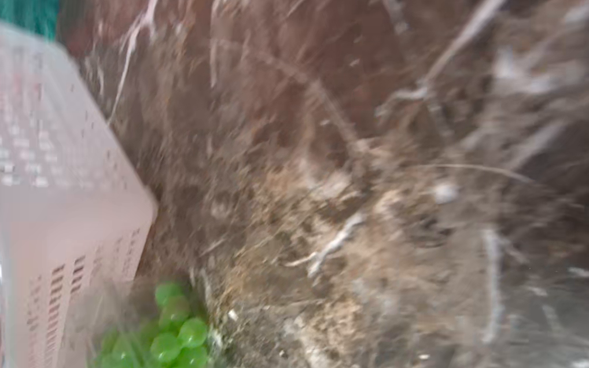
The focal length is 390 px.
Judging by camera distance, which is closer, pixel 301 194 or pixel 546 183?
pixel 546 183

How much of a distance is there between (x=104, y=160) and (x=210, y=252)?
0.111 m

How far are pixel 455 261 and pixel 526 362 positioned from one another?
1.59 inches

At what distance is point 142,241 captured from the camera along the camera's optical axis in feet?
1.011

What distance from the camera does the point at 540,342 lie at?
0.124 meters

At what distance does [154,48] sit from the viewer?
11.02 inches

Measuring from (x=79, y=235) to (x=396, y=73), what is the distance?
20.7cm

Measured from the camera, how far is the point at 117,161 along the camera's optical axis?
313 millimetres

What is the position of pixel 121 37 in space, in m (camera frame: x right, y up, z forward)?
(-0.128, 0.099, 0.311)

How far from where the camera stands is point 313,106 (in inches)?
7.31

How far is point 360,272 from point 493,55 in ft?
0.321

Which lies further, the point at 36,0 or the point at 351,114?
the point at 36,0

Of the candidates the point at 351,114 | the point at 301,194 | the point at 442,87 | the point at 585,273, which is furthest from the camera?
the point at 301,194

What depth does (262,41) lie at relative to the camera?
20.5cm

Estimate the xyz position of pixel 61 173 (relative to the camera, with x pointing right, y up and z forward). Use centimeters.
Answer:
(-14.9, 0.5, 26.4)

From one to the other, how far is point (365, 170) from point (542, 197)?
2.70 inches

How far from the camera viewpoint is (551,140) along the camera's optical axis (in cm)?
11.8

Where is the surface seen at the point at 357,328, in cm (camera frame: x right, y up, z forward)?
(3.1, -6.6, 18.1)

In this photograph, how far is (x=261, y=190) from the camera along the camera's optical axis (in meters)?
0.220

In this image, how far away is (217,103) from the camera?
0.238 m

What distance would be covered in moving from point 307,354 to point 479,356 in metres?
0.098

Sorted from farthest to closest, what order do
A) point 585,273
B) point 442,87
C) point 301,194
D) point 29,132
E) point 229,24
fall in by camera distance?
point 29,132 → point 229,24 → point 301,194 → point 442,87 → point 585,273

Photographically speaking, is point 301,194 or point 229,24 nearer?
point 301,194
